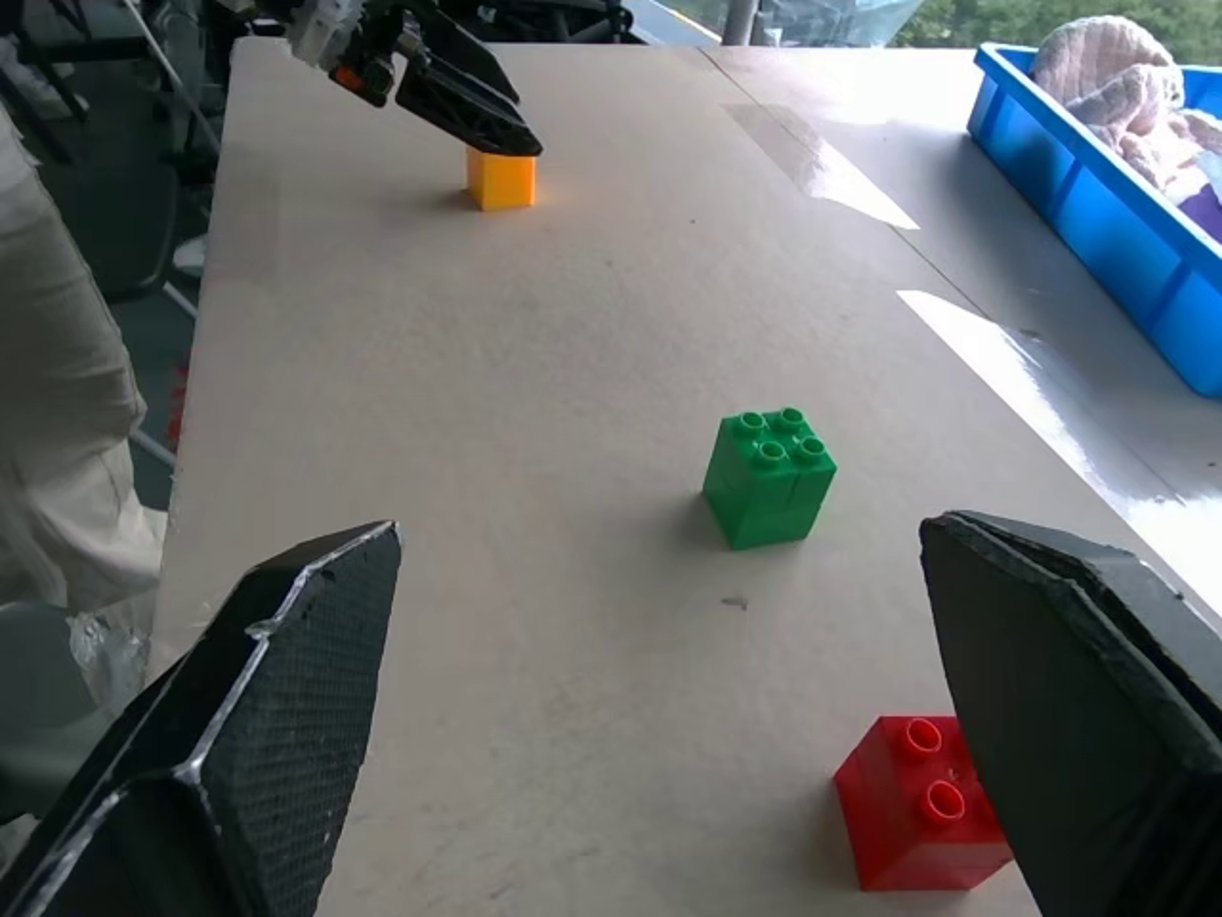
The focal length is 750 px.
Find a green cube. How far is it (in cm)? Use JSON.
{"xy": [770, 476], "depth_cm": 24.0}
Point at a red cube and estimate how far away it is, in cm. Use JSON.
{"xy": [919, 812], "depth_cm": 16.8}
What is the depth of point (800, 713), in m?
0.220
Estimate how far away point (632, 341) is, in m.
0.341
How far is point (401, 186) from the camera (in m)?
0.424
